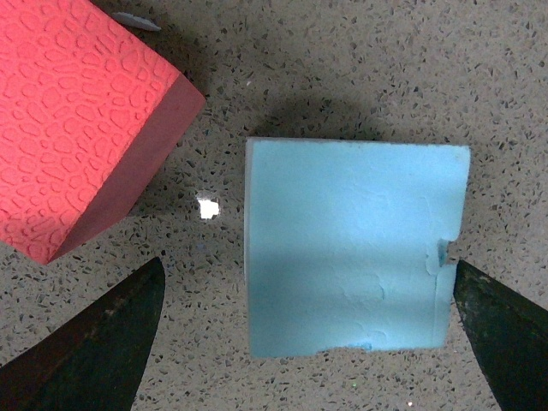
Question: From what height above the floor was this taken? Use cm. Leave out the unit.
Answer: 14.4

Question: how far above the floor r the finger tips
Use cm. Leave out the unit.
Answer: 4.9

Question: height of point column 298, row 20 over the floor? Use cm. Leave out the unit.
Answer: 0.0

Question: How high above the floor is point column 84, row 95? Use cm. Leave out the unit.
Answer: 5.8

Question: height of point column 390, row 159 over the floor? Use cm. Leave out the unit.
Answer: 5.9

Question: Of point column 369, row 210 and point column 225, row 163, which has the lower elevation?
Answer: point column 225, row 163

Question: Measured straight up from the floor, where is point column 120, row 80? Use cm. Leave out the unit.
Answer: 5.8

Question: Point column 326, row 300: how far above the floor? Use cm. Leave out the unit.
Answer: 5.9

